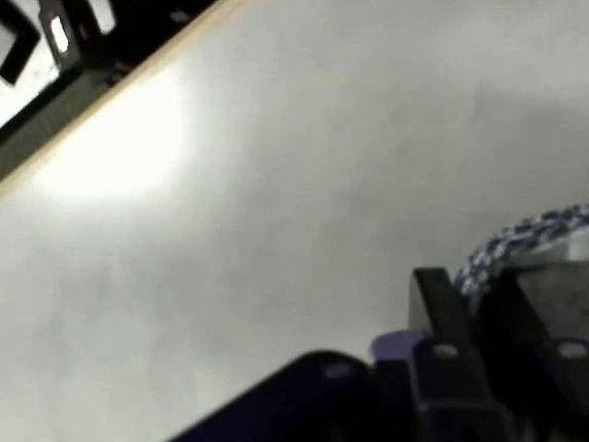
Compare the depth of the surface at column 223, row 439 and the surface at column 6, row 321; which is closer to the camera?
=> The surface at column 223, row 439
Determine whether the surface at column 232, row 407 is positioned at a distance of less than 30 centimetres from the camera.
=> Yes
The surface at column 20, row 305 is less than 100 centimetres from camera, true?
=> Yes
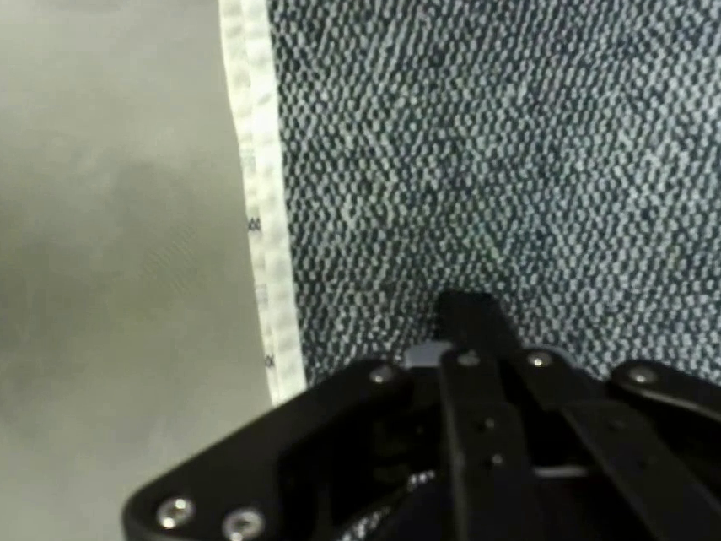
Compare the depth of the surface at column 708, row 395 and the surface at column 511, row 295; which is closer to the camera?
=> The surface at column 708, row 395
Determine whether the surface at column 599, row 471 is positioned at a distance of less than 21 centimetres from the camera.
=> Yes
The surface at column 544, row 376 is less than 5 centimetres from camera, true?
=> No
